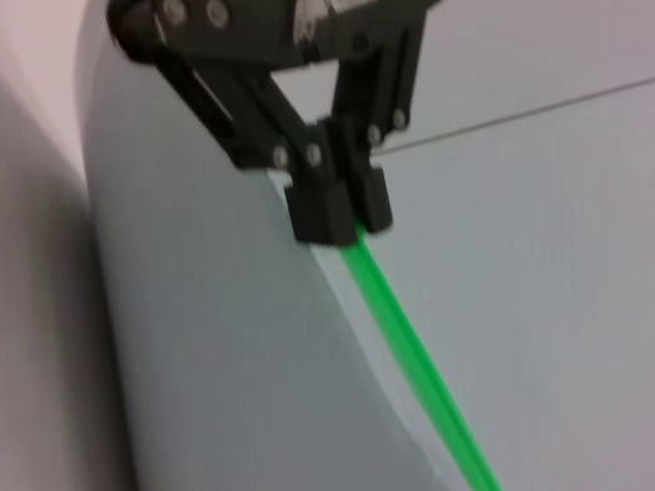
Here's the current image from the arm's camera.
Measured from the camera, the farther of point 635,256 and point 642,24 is point 642,24.
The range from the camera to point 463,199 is 0.48 meters.
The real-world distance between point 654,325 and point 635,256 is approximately 0.05 meters.
